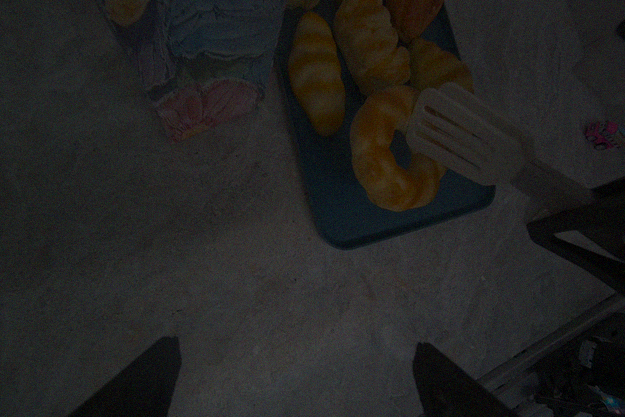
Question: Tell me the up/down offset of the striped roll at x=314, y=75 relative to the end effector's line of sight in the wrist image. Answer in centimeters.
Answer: up by 7.9

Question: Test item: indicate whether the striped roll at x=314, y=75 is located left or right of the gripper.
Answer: right

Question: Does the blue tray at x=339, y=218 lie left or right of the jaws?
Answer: right

